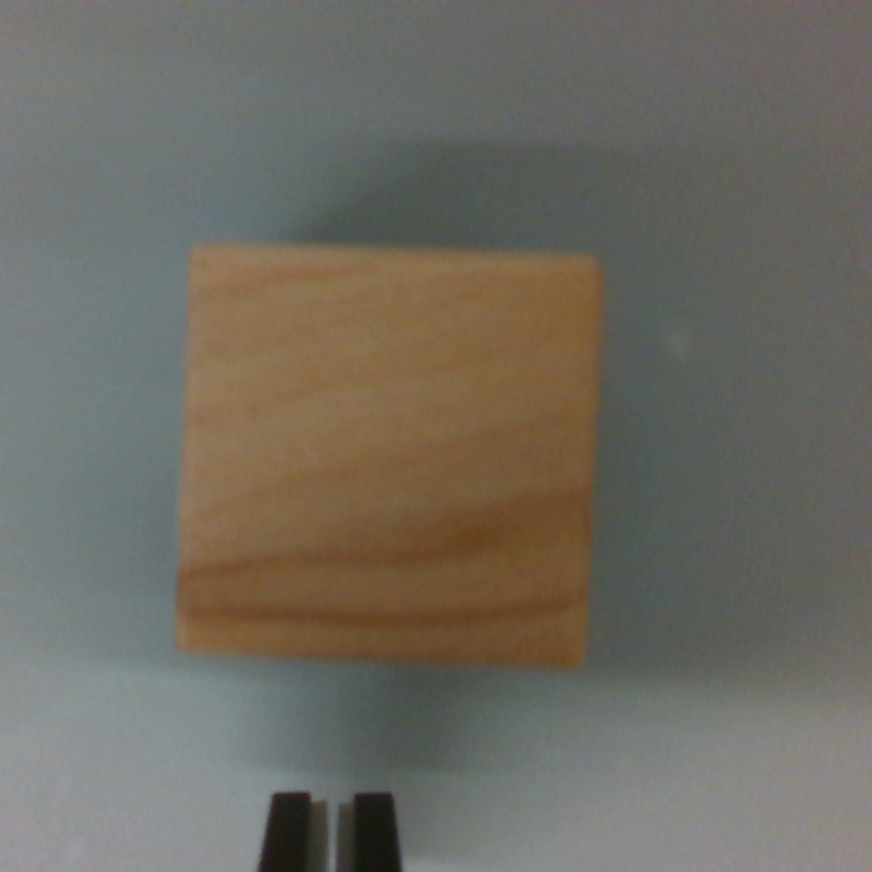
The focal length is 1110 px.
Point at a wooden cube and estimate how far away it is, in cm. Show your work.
Location: (391, 403)
Endpoints: (380, 658), (397, 250)
Apparent span = √((397 - 380)² + (658 - 250)²) = 408 px
True span ≈ 4.3 cm
Distance = focal length × true span / apparent span = 1110 × 4.3 / 408 = 11.7 cm
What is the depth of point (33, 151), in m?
0.16
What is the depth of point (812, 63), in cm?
15.7
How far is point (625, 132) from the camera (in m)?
0.16
